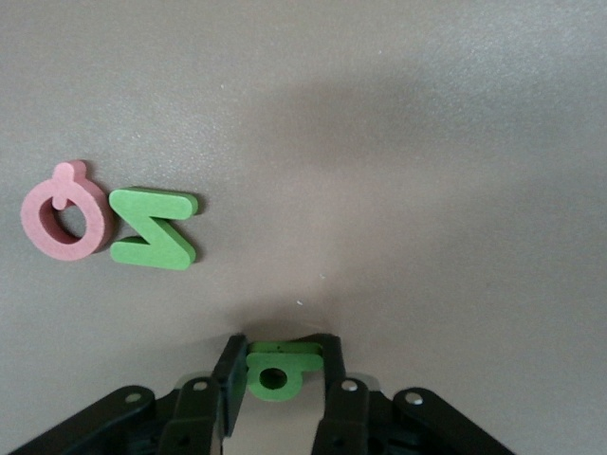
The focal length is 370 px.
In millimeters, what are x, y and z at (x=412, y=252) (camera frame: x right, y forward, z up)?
(43, 149, -9)

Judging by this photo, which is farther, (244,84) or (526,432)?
(526,432)

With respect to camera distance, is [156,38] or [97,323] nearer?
[156,38]

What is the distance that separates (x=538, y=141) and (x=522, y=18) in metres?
0.04

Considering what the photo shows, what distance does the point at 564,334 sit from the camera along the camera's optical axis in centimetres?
15.6

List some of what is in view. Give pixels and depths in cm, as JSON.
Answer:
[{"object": "small green letter", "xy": [278, 371], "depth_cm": 16.2}, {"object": "pink letter", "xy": [65, 213], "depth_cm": 14.8}]

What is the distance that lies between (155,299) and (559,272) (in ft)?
0.55

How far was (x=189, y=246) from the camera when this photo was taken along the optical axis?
0.477ft

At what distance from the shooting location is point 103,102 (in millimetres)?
137

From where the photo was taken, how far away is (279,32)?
13.0 cm

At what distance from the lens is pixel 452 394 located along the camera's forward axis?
0.540 feet

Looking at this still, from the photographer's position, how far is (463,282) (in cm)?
15.1

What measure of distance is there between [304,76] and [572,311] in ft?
0.48

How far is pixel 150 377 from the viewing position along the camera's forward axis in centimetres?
16.6

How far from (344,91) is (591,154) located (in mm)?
96

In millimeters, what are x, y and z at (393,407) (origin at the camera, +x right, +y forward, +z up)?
(26, 111, -53)

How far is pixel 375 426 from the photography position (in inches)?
4.16
